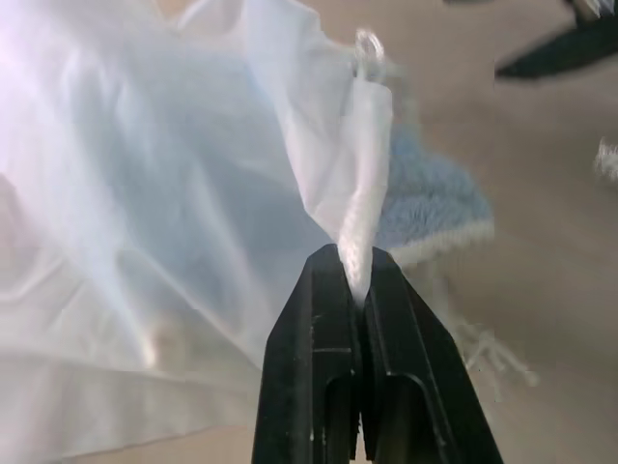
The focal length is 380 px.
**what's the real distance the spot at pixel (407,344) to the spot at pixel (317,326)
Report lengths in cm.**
1.5 centimeters.

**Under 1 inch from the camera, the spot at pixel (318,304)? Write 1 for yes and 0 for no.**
0

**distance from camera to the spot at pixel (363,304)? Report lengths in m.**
0.070 meters.

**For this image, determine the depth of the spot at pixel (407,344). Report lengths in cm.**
6.1 centimeters.

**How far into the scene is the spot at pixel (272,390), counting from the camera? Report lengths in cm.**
5.7 centimeters.

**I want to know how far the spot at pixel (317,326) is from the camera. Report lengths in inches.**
2.5 inches.

